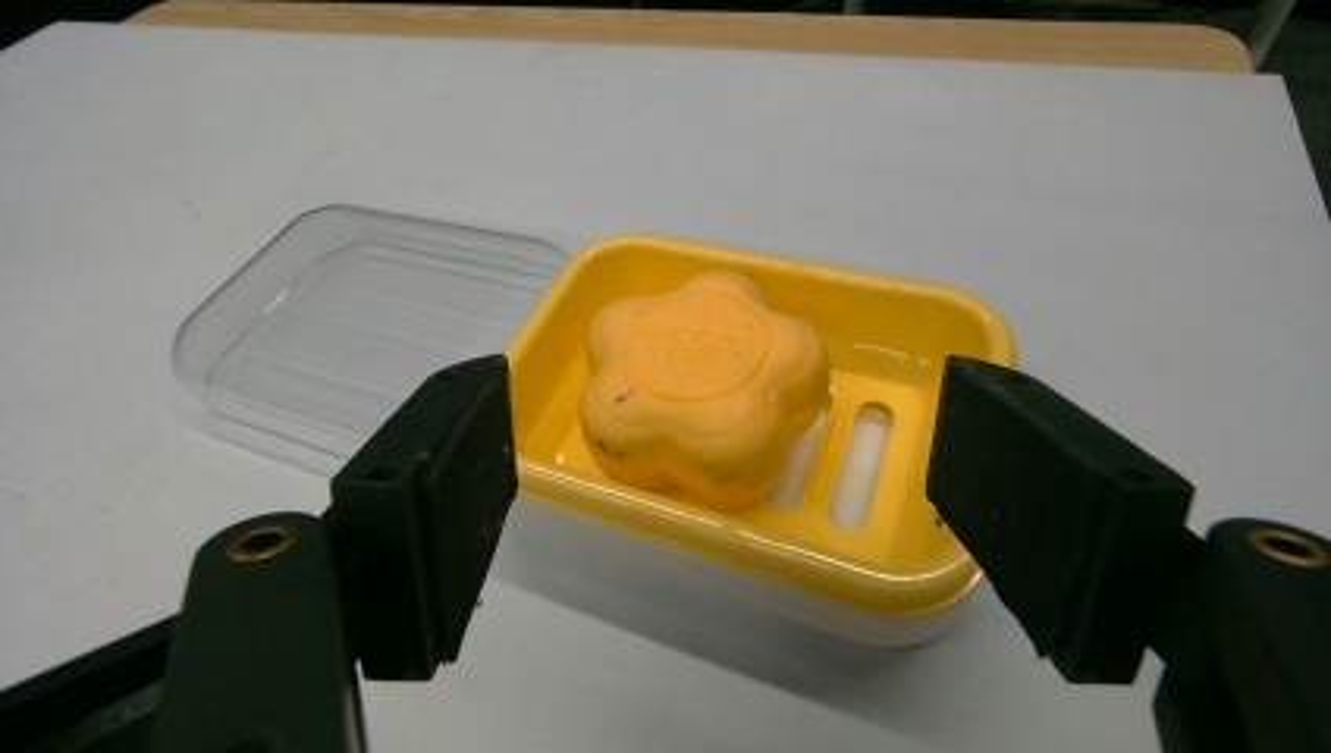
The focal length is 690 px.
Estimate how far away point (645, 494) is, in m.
0.16
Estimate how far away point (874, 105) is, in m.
0.31
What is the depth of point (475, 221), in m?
0.29
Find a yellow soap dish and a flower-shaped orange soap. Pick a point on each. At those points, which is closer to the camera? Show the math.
Yellow soap dish: pixel (924, 337), depth ≈ 19.1 cm
Flower-shaped orange soap: pixel (704, 381), depth ≈ 16.2 cm
Depths: 16.2 < 19.1
Answer: flower-shaped orange soap
